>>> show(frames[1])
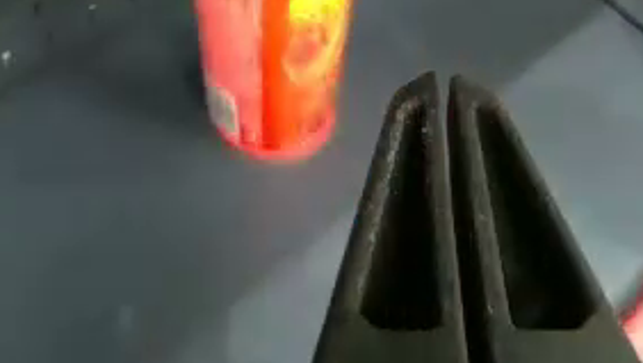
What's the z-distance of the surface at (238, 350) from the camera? Estimated at 33.1 centimeters.
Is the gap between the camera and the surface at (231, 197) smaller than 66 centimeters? Yep
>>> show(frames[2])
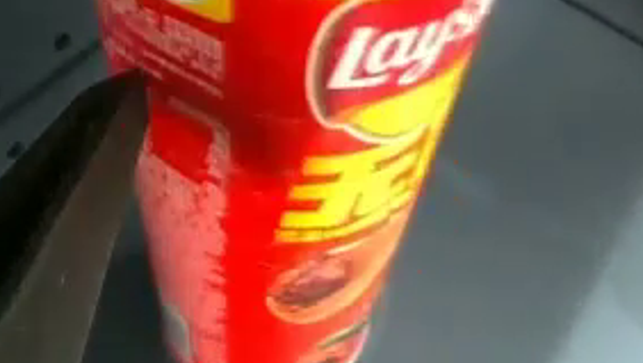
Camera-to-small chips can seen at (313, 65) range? That's 10.2 centimeters.
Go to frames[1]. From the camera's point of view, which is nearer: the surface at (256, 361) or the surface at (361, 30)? The surface at (256, 361) is closer.
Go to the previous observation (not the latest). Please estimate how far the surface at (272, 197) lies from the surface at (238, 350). Roughly 7.5 centimeters.
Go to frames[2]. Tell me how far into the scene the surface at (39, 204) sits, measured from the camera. About 9.8 centimeters from the camera.
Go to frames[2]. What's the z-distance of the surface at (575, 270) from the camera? That's 26.4 centimeters.
